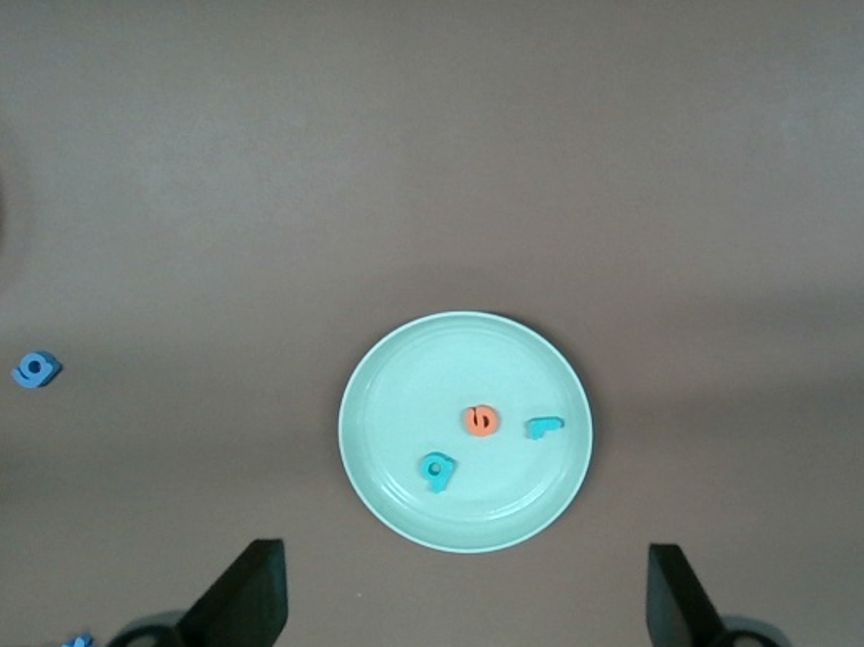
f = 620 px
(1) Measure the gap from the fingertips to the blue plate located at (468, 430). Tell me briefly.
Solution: Close to 0.334 m.
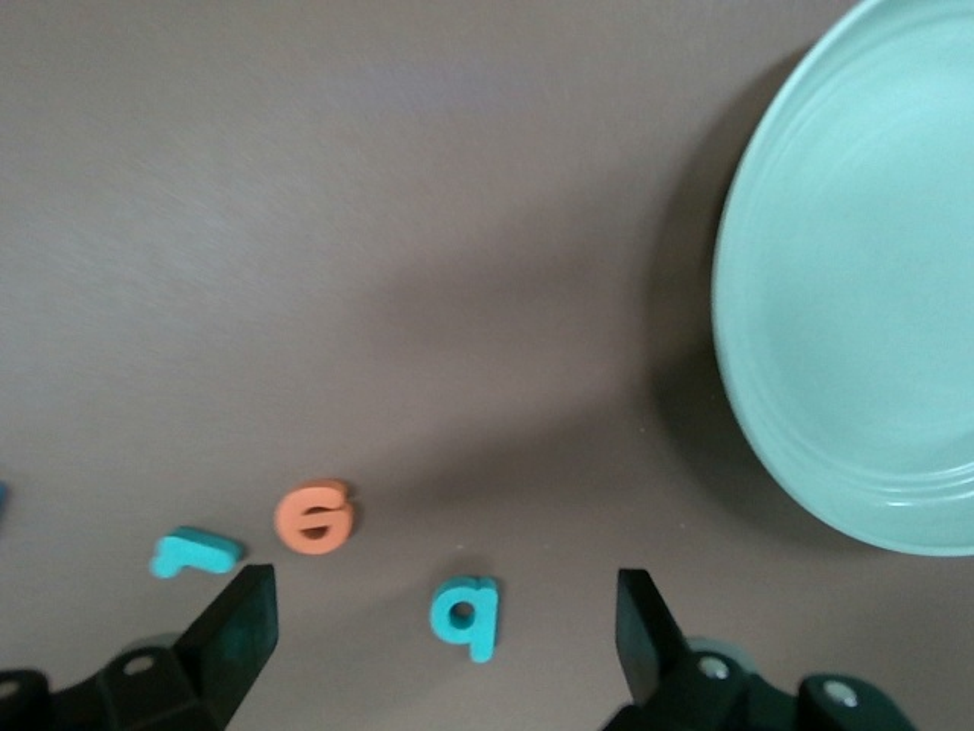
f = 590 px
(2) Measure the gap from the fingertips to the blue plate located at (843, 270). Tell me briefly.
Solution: Close to 0.170 m.
